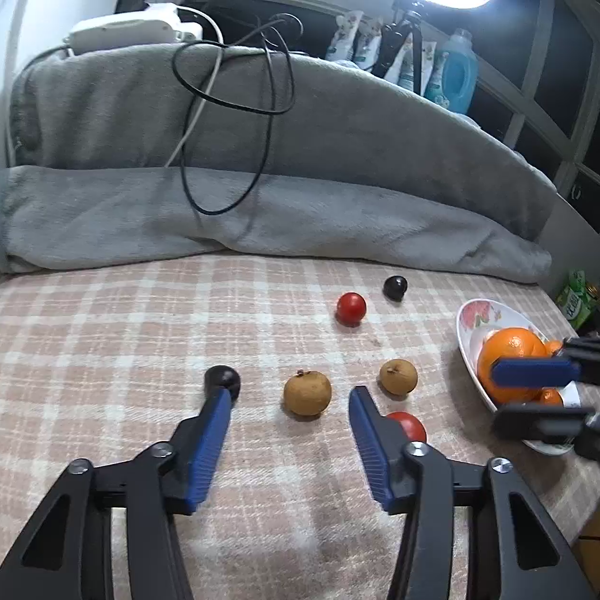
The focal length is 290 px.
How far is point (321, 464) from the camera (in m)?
0.15
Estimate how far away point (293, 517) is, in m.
0.12
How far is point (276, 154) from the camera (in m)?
0.27
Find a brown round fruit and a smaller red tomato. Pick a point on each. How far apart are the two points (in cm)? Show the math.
Brown round fruit: pixel (306, 393), depth ≈ 15.9 cm
Smaller red tomato: pixel (351, 308), depth ≈ 22.9 cm
Gap in the image plane ≈ 6.3 cm
Depth gap = 22.9 − 15.9 = 7.0 cm
Distance = √(gap in the image plane² + depth gap²) = √(6.3² + 7.0²) = 9.4 cm
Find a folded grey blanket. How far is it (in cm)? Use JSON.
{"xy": [248, 225], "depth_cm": 26.3}
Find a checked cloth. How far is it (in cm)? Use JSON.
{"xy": [105, 344], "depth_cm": 17.4}
